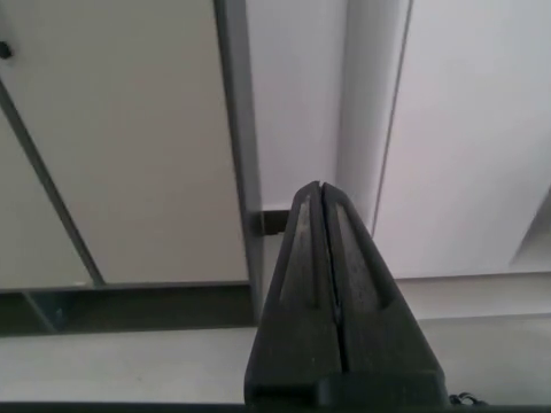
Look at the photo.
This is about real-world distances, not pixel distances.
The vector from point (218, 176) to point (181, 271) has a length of 19.2 centimetres.
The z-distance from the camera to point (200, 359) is 65.0 centimetres.
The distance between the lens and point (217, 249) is 55.9 centimetres.
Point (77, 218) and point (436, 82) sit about 48.3 centimetres from each other.
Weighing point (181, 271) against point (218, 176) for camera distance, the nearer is point (218, 176).
